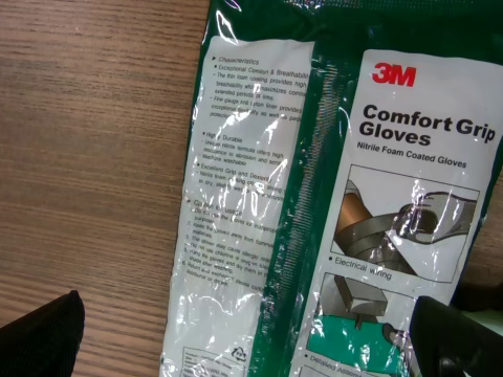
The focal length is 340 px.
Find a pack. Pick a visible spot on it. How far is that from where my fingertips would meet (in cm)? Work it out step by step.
Where the fingertips would meet: pixel (246, 312), depth ≈ 9.5 cm
Pack: pixel (250, 189), depth ≈ 15.7 cm
Forward = object depth - fingertip depth = 15.7 - 9.5 = 6.2 cm
Right of the fingertips ≈ 0.2 cm
Down from the fingertips ≈ -3.4 cm
Total distance = √(forward² + right² + down²) = √(6.2² + 0.2² + (-3.4)²) = 7.1 cm
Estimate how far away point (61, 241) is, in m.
0.19
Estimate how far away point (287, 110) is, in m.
0.15
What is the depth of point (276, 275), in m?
0.16
